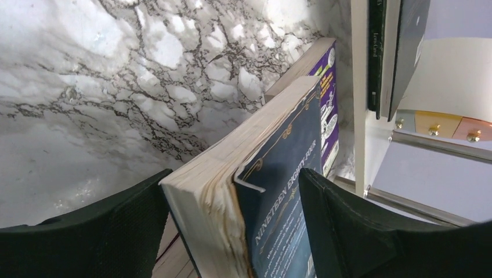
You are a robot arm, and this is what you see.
The distance from the fingertips to the blue book near (x=232, y=196) is 4.4 centimeters.
